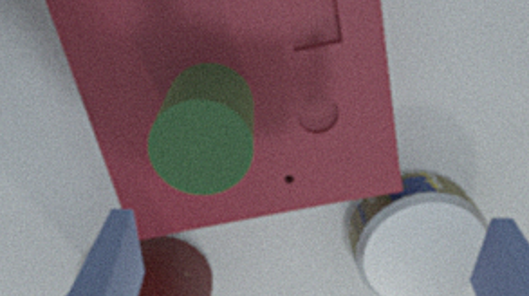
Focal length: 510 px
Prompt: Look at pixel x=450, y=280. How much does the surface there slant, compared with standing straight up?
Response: 90°.

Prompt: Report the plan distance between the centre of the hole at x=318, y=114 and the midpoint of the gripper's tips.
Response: 3.6 cm.

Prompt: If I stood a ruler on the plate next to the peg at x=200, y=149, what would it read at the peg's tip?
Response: 5.7 cm.

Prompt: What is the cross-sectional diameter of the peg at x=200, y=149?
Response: 4.7 cm.

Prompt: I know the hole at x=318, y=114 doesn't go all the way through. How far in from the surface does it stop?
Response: 0.5 cm.

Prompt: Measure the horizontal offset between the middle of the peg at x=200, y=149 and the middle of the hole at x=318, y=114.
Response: 5.9 cm.

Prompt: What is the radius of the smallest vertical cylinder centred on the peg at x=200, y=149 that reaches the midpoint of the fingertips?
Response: 4.2 cm.

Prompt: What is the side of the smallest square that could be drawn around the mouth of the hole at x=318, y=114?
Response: 2.3 cm.

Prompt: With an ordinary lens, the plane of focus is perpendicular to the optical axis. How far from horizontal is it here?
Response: 25°.

